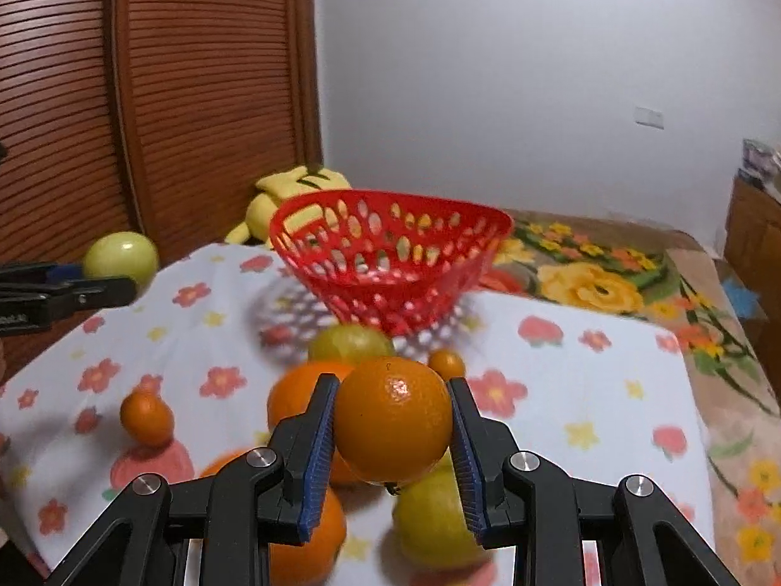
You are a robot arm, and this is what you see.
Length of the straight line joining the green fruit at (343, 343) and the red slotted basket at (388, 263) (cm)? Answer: 22.1
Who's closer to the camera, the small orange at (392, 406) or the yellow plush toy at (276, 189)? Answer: small orange
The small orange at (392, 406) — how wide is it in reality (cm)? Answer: 3.1
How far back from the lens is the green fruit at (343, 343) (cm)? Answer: 28.1
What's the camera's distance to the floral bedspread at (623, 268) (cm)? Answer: 103.9
